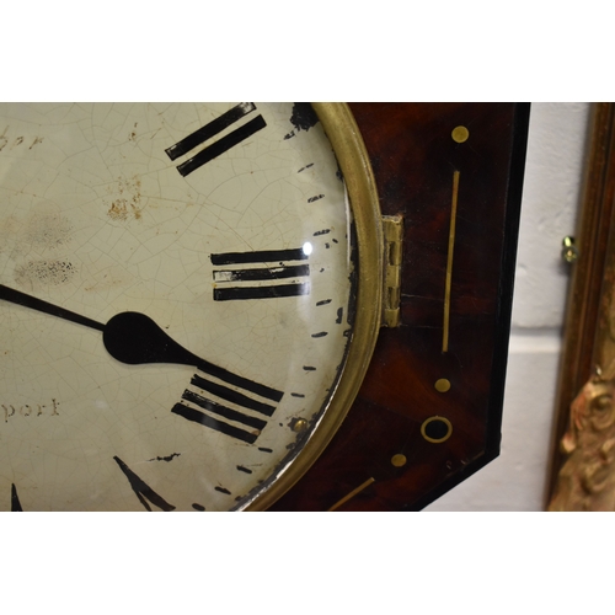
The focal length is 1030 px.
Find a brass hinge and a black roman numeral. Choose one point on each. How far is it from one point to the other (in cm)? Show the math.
Brass hinge: at (392, 269), depth ≈ 43.3 cm
Black roman numeral: at (228, 407), depth ≈ 44.7 cm
Offset across the image ≈ 9.2 cm
Depth offset = 44.7 − 43.3 = 1.4 cm
Distance = √(offset across the image² + depth offset²) = √(9.2² + 1.4²) = 9.3 cm
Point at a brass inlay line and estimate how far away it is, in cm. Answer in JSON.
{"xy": [450, 262], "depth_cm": 43.7}
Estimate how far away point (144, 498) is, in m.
0.457
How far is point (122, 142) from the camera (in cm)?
41.1
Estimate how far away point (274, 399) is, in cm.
44.7
